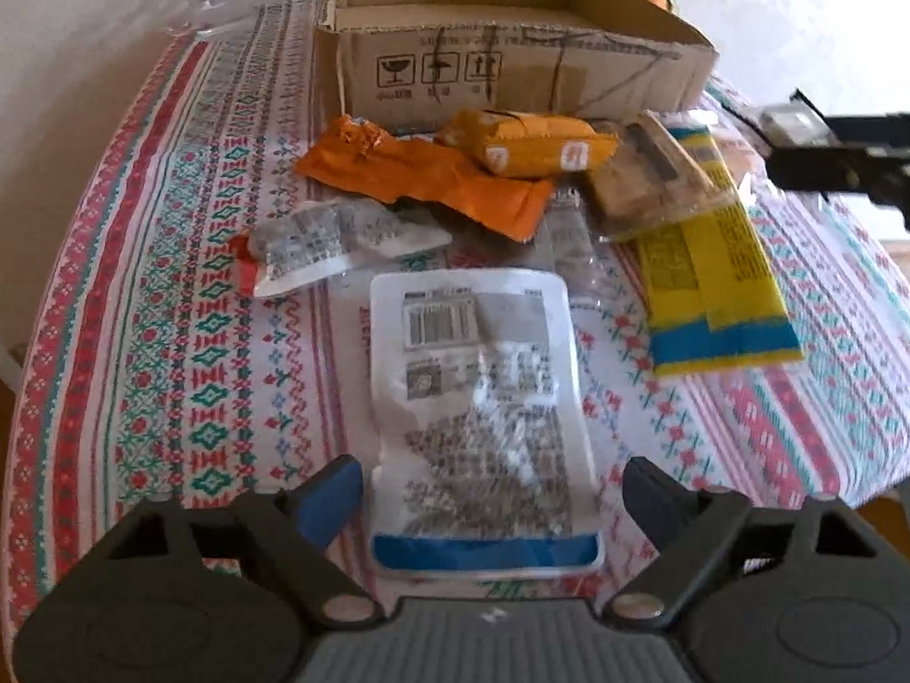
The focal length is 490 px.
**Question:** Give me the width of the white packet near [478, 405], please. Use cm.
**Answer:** 7.3 cm.

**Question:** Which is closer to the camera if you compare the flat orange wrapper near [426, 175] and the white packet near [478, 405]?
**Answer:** The white packet.

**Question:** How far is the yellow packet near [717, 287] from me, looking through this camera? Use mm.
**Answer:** 206 mm.

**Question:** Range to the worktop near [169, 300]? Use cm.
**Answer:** 18.5 cm.

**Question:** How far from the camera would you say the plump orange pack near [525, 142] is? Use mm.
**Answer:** 207 mm.

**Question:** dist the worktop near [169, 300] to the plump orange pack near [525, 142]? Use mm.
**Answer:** 176 mm.

